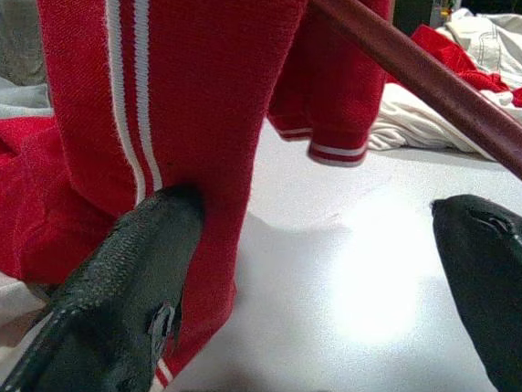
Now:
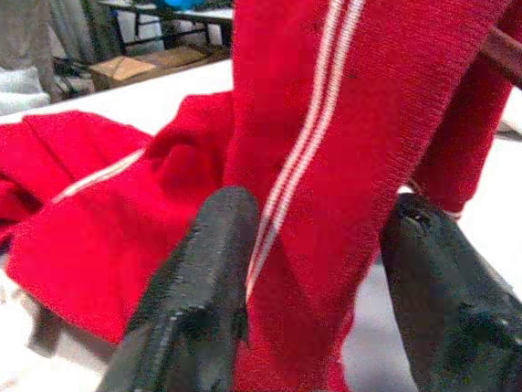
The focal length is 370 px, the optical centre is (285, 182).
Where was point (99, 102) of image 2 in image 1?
hidden
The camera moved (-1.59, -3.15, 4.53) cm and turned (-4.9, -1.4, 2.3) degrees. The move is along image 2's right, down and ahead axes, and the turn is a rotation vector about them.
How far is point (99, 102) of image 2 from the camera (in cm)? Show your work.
Match in image 1: hidden, so can't triangulate
Depth by eye ≈ 52.4 cm
